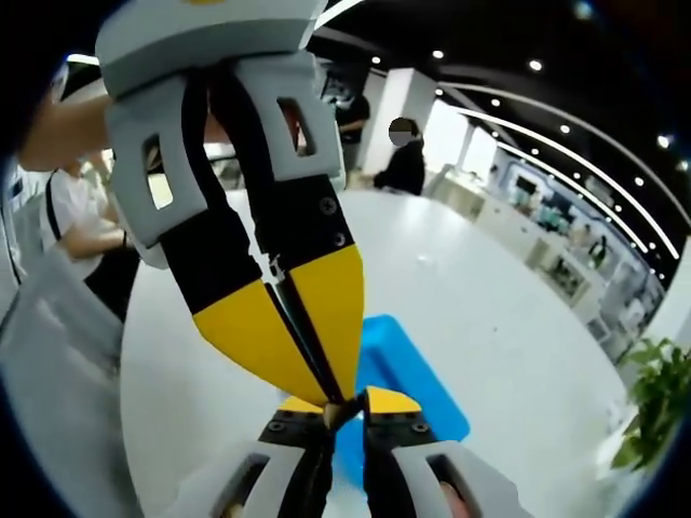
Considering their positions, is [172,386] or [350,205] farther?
[350,205]

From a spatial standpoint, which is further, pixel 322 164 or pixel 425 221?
pixel 425 221

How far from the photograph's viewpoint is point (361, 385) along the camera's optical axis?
0.243 meters

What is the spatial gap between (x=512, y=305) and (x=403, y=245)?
12.85 inches

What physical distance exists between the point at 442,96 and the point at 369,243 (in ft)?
14.021

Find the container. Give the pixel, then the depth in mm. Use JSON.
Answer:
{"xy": [421, 378], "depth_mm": 226}

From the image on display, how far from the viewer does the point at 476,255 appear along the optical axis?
2.119 feet

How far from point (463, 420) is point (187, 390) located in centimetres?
28.8

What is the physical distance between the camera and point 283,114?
0.059m

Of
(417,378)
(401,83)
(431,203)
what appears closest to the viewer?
(417,378)

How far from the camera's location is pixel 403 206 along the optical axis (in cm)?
82.5

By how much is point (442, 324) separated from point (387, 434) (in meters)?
0.332

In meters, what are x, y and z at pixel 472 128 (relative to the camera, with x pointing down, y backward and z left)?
(-3.011, -3.501, -2.561)

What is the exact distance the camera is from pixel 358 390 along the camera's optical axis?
0.780 ft

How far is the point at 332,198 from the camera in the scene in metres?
0.067

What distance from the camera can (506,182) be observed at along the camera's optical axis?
3621 mm

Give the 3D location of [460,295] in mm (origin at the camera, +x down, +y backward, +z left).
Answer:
(43, -445, -239)

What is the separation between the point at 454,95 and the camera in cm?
280.2
